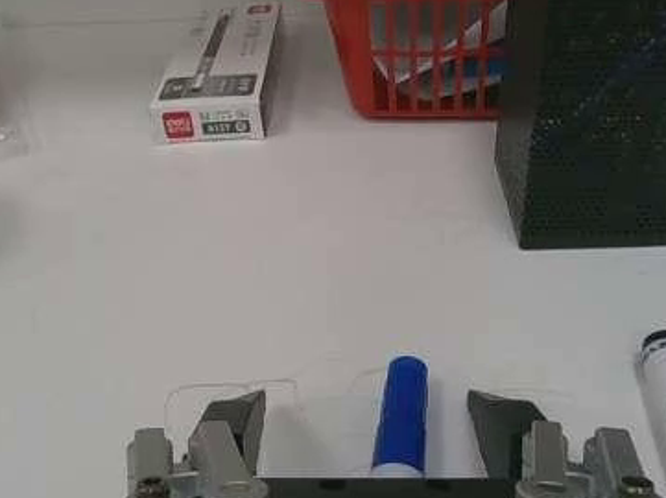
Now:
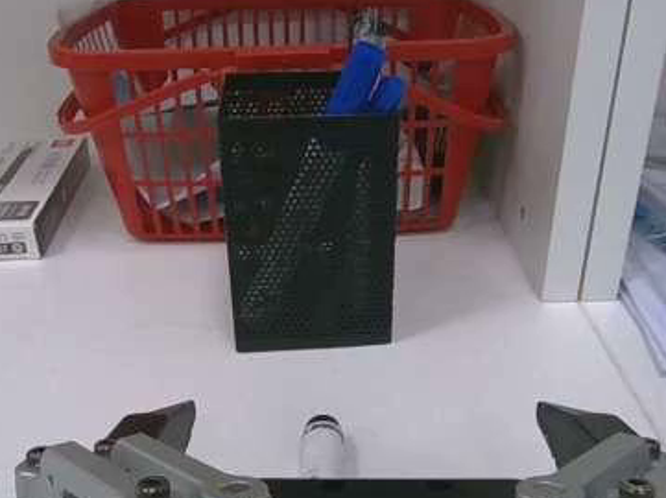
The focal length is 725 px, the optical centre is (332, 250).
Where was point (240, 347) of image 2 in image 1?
[525, 244]
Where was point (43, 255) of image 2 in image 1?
[266, 134]
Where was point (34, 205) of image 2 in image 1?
[253, 79]
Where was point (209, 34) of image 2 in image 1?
out of view
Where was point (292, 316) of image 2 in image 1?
[589, 210]
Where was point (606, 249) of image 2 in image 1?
out of view
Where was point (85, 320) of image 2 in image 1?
[334, 207]
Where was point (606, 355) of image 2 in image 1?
out of view
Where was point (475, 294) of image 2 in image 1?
out of view
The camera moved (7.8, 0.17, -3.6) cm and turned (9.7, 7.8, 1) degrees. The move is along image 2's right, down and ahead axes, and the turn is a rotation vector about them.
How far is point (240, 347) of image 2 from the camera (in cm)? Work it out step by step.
Same point in image 1: (525, 244)
Lens distortion: small
Without the rotation = (525, 244) rotated by (-9.7, -7.8, -1) degrees = (425, 364)
Disparity in x = 425 - 240 = 185 px
Pixels from centre = 425 - 332 = 93 px
Depth = (focal length · move right - pixels from centre · move ahead) / disparity = (725 · 7.8 - 93 · (-3.6)) / 185 = (5655 - (-334.8)) / 185 = 5989.8 / 185 = 32.4 cm
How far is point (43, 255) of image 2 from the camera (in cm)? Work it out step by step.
Same point in image 1: (266, 134)
Lens distortion: small
Without the rotation = (266, 134) rotated by (-9.7, -7.8, -1) degrees = (165, 259)
Disparity in x = 165 - 43 = 122 px
Pixels from centre = 165 - 332 = -167 px
Depth = (focal length · move right - pixels from centre · move ahead) / disparity = (725 · 7.8 - (-167) · (-3.6)) / 122 = (5655 - 601.2) / 122 = 5053.8 / 122 = 41.4 cm
